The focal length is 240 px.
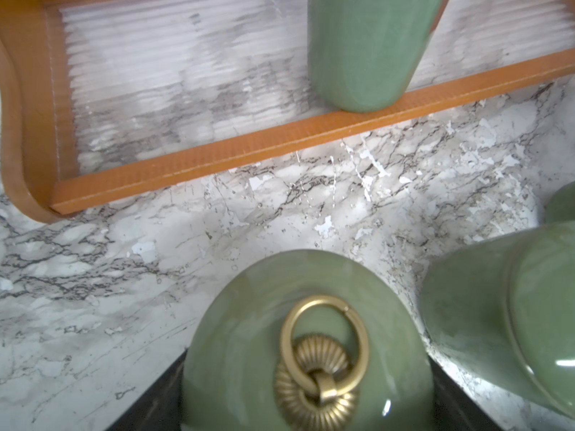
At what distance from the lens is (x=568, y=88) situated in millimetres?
212

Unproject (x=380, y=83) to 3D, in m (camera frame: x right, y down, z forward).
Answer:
(0.057, -0.075, 0.146)

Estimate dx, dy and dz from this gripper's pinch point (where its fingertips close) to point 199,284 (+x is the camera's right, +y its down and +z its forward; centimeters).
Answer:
(-6.4, -0.8, 7.0)

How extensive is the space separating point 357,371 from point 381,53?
5.52 inches

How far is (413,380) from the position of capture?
0.065 meters

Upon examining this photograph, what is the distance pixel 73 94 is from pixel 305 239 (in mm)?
208

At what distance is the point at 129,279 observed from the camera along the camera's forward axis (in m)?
0.165

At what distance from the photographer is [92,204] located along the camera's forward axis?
0.532 ft

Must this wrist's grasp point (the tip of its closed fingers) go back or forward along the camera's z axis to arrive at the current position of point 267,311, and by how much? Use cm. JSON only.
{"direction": "back", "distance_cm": 2.5}

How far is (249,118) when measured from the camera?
197 mm

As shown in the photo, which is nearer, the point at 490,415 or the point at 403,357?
the point at 403,357

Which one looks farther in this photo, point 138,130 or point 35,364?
point 138,130

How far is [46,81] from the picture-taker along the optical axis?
0.177m

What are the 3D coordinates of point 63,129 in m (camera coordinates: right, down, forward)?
(-0.156, -0.056, 0.179)

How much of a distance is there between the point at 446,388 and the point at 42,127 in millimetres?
244

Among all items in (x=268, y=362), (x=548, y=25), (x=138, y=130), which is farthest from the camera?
(x=548, y=25)

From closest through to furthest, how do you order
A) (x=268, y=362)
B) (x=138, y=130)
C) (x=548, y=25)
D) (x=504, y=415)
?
(x=268, y=362), (x=504, y=415), (x=138, y=130), (x=548, y=25)

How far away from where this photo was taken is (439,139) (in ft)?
0.643

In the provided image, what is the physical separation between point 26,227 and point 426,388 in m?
0.247

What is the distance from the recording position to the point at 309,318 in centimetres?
6.6

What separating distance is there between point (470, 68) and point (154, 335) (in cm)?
32.4

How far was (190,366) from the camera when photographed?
74 mm

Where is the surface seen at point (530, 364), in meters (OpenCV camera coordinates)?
(0.092, 0.053, 0.085)

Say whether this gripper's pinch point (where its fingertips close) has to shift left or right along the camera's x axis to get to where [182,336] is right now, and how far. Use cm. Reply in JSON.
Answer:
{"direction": "left", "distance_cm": 7.2}

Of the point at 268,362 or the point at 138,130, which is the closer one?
the point at 268,362

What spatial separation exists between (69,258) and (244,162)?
13.1 centimetres

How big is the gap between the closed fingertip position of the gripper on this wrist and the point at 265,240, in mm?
88
